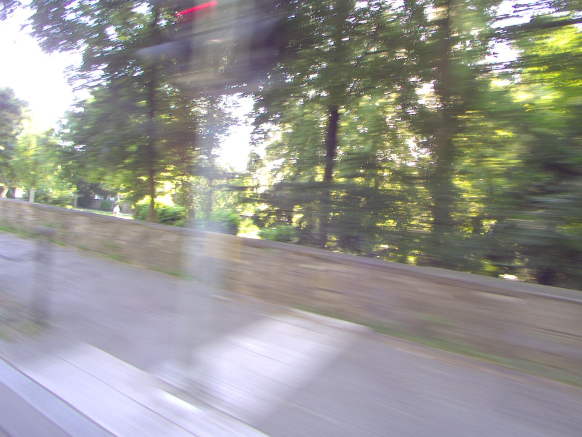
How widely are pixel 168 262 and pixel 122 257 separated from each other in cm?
141

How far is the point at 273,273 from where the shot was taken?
545cm

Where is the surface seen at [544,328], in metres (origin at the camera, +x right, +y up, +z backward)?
(2.52, -1.05, -3.61)

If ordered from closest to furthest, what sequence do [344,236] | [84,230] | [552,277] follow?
1. [344,236]
2. [84,230]
3. [552,277]

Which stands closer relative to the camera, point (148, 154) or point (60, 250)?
point (60, 250)

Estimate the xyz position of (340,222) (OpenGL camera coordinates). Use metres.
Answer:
(0.93, -0.07, -6.98)

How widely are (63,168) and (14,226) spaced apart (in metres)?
2.44

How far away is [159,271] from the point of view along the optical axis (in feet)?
22.6

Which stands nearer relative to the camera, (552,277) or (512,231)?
(512,231)

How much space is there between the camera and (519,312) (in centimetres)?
374

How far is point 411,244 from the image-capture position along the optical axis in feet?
21.7

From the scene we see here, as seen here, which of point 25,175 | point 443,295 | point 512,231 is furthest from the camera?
point 25,175

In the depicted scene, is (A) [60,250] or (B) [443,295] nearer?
(B) [443,295]

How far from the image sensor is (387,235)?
6512 millimetres

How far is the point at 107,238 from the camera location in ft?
26.0

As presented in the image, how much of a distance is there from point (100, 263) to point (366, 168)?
642cm

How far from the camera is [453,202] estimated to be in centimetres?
627

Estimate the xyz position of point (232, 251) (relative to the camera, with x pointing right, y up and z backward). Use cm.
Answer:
(-91, -51, -588)

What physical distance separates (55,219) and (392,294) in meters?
8.35

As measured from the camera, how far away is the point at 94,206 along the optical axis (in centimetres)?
6450

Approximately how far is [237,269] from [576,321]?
4.27 meters

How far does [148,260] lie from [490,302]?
5.80 meters

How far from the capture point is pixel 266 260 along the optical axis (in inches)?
216
